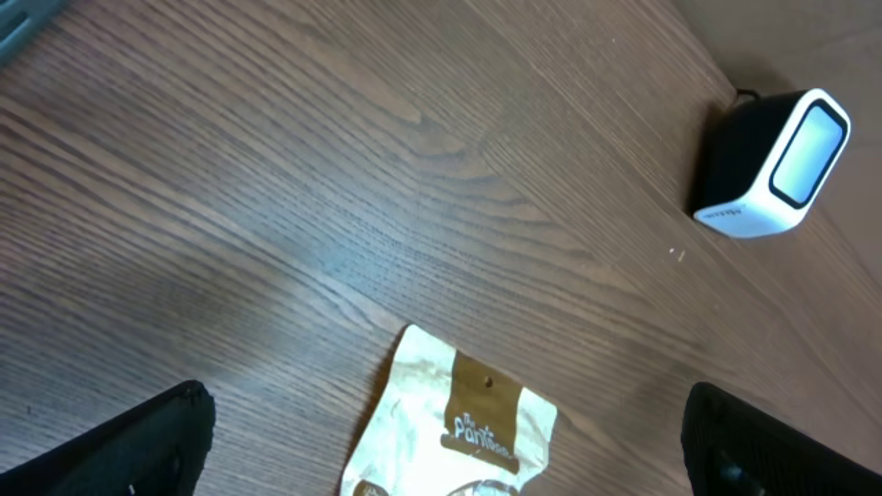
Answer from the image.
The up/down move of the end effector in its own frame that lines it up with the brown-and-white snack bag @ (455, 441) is 0.167m down.
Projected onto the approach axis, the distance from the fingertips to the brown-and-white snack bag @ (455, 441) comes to 0.134m.
